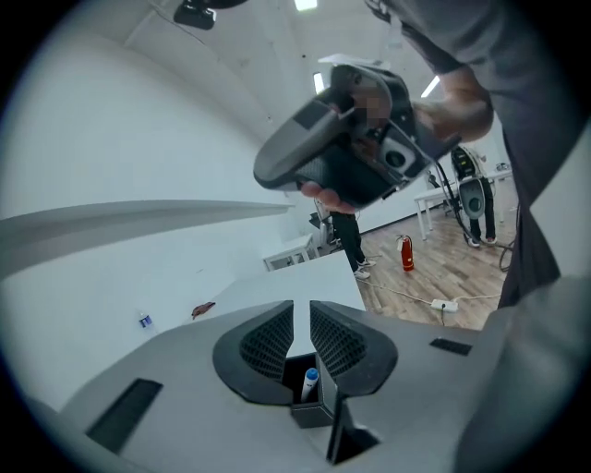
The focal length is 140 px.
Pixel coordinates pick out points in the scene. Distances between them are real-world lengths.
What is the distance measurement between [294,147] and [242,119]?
2.481 meters

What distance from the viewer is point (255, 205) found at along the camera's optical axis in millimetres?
1669

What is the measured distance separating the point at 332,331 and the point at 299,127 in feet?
0.475

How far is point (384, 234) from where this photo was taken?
299.1 cm

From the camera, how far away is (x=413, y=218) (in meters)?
3.255

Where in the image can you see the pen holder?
(309, 409)

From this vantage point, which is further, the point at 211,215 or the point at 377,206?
the point at 377,206

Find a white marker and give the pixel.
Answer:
(311, 380)

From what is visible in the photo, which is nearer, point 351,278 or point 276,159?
point 276,159

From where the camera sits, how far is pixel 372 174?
0.122m

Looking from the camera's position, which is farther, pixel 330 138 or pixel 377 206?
pixel 377 206

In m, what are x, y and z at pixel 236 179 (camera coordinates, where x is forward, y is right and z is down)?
(1.312, -0.622, -0.563)

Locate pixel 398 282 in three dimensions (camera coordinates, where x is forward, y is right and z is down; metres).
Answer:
(1.337, 1.148, 0.545)

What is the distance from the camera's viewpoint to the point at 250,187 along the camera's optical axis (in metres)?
1.551

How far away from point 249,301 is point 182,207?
2.378 feet

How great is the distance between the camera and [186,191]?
69.9 centimetres

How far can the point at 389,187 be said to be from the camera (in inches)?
4.86

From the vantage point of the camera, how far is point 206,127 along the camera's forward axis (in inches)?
39.46

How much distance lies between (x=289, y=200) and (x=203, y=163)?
235.4 cm
